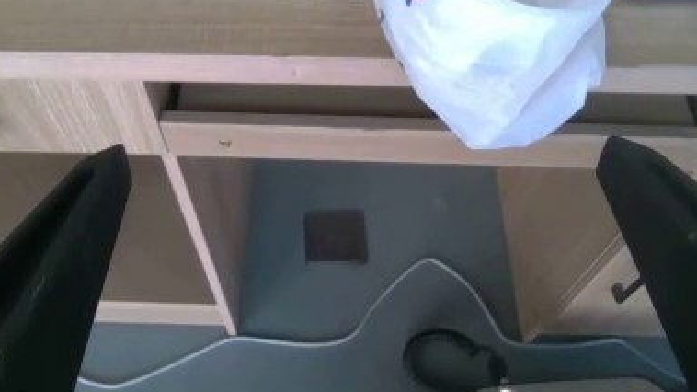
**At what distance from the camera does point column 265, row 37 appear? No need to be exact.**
46 centimetres.

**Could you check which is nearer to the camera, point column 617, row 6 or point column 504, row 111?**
Point column 504, row 111.

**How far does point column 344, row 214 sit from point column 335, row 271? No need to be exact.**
12 centimetres.

